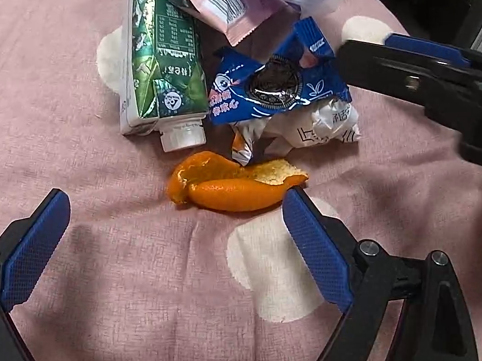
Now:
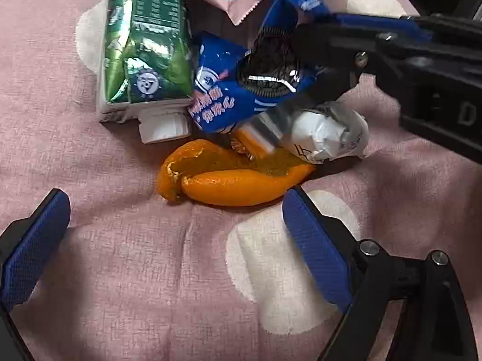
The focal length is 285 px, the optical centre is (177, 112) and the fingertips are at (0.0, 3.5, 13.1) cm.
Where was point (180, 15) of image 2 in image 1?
[194, 41]
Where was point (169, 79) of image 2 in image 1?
[189, 96]
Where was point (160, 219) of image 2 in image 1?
[170, 219]
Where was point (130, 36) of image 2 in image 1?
[156, 60]
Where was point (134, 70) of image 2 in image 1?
[161, 90]
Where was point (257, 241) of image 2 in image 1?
[254, 241]
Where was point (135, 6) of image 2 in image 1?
[157, 33]
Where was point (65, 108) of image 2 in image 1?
[87, 121]
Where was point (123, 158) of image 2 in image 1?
[138, 167]
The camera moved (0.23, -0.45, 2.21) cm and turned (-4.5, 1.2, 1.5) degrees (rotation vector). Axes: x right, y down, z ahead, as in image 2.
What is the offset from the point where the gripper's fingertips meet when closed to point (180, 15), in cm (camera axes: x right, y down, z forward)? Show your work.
Same point in image 1: (194, 41)
Lens distortion: small
Without the rotation = (194, 41) rotated by (4.5, -1.2, -1.5) degrees = (186, 16)
Parallax in x = 186 - 180 = 6 px, too small to triangulate
Estimated depth ≈ 14.5 cm
Right of the camera ≈ 0.2 cm
Down from the camera ≈ -5.1 cm
From the fingertips = (right, down, depth) - fingertips = (0.2, -5.1, 14.5) - (0.0, 3.5, 13.1) = (0.2, -8.6, 1.4) cm
Between the fingers? no
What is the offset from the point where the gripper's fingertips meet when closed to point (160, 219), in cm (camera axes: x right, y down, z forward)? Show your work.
Same point in image 1: (170, 219)
Lens distortion: small
Without the rotation = (170, 219) rotated by (4.5, -1.2, -1.5) degrees = (167, 194)
Parallax in y = 194 - 219 = -25 px
Pixels from centre = 194 - 112 = 82 px
Depth = (focal length × move down - pixels from centre × move ahead) / parallax = (285 × (-0.45) - 82 × 2.21) / (-25) = (-128.25 - 181.22) / (-25) = -309.47 / (-25) = 12.4 cm
Right of the camera ≈ -0.8 cm
Down from the camera ≈ 4.9 cm
From the fingertips = (right, down, depth) - fingertips = (-0.8, 4.9, 12.4) - (0.0, 3.5, 13.1) = (-0.8, 1.4, -0.7) cm
Between the fingers? maybe
